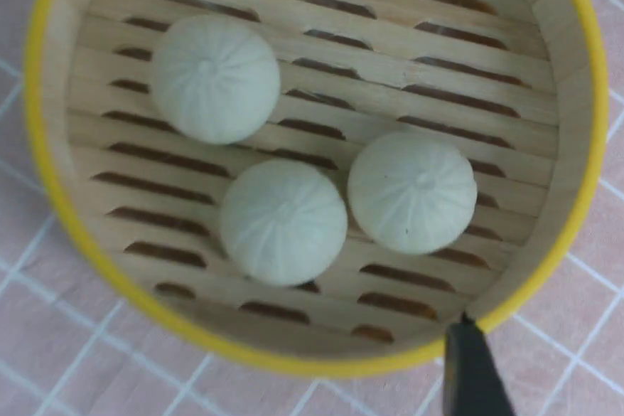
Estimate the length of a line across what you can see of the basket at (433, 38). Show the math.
Real size ≈ 21.5 cm
Opposite edges: (36, 162), (600, 162)
Size in the image = 600 − 36 = 564 px
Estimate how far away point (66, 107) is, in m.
0.255
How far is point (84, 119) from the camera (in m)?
0.259
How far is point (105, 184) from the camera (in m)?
0.262
